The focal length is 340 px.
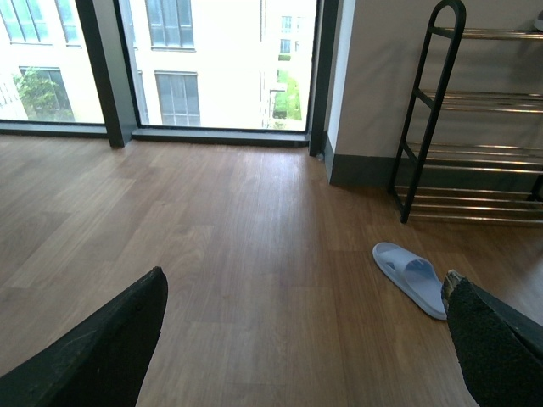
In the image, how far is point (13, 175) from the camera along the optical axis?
1257mm

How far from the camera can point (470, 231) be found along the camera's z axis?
38.28 inches

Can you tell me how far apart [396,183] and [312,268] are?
544 millimetres

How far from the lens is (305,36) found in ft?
4.956

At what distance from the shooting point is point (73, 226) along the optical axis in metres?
0.980

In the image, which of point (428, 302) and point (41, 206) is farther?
point (41, 206)

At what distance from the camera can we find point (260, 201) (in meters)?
1.099

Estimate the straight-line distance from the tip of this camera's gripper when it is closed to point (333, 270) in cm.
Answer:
75.3

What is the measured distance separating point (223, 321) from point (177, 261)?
0.752ft

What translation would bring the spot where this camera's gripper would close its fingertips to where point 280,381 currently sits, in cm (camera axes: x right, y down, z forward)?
(0.8, 28.8, 49.5)

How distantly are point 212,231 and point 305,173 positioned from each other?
1.543 feet

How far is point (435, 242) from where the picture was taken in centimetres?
92.9

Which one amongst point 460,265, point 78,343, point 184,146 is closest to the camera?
point 78,343

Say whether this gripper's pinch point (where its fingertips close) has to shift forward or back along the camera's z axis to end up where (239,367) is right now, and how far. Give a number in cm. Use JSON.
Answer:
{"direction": "forward", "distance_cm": 51.6}

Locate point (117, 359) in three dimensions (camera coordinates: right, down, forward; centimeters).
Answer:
(-3.4, 3.4, 7.4)

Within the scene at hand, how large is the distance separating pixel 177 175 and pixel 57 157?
575 mm

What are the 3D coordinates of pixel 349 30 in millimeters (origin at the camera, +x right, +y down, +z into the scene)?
(223, -499, 949)

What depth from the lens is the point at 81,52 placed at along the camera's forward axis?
1.589 m

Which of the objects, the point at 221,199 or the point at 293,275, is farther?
the point at 221,199

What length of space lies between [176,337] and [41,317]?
0.981 ft

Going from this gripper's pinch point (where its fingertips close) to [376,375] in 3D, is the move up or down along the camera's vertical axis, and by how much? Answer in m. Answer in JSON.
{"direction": "down", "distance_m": 0.282}

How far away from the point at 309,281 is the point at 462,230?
1.679ft

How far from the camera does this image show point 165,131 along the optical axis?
5.308 ft

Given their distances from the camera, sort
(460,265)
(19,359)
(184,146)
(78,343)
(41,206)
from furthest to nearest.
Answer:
(184,146), (41,206), (460,265), (19,359), (78,343)

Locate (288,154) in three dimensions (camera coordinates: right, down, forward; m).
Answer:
(0.075, -0.221, 1.415)

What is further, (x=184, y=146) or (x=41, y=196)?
(x=184, y=146)

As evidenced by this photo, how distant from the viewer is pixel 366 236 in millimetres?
939
